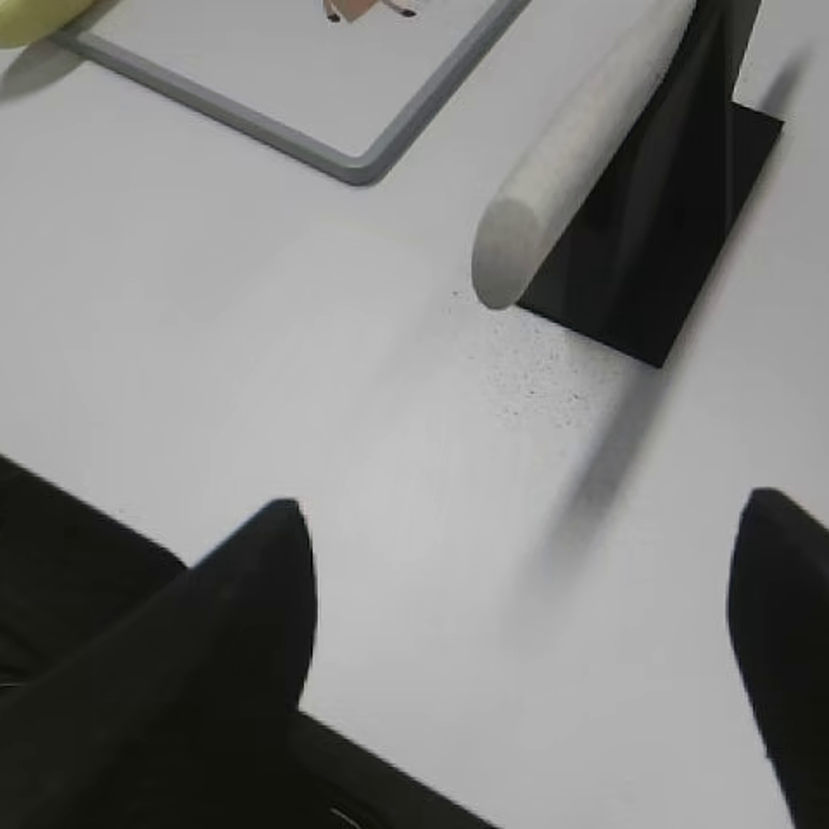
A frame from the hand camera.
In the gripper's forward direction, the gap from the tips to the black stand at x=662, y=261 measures 0.270m.
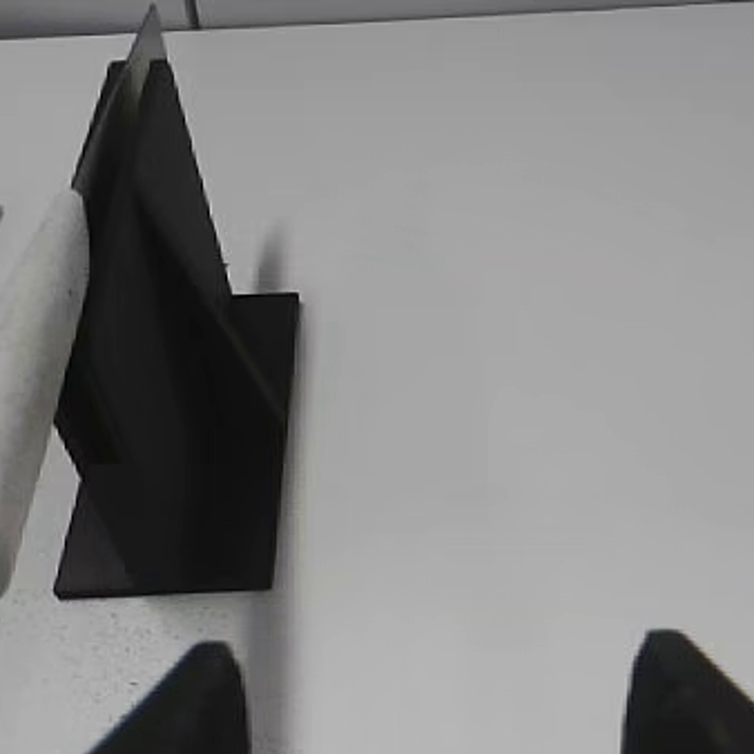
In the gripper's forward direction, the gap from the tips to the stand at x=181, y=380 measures 0.274m.
